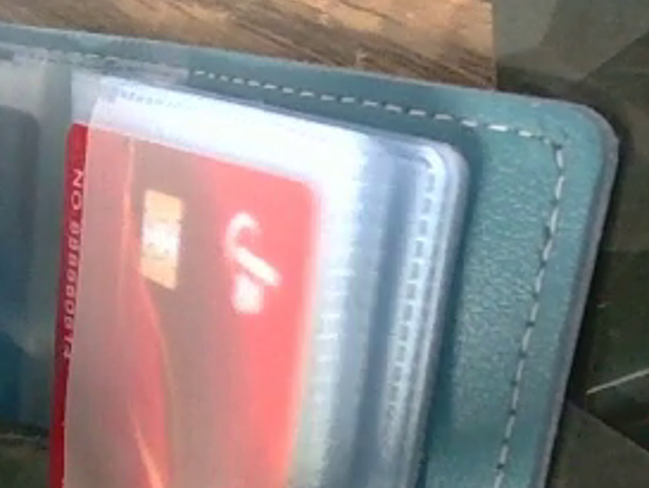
Measure how far the spot at (431, 482) and the spot at (586, 429) are from each other. Give it in millimeters. No need to be exact.
roughly 16 mm
The spot at (586, 429) or the spot at (36, 48), farther from camera?
The spot at (36, 48), it's more distant.
From where this photo was taken, how far away is the spot at (372, 220), in millimeters? No need to be exact.
Somewhere near 87 mm.
Camera-to-spot at (597, 446) range, in millimeters? No need to be exact.
That's 88 mm.
Depth estimate for the spot at (398, 248), please. Give it in millimeters. No need to be exact.
Approximately 87 mm.
Depth estimate for the spot at (440, 182), please. Give it in millimeters. No need to be exact.
I'd estimate 86 mm.
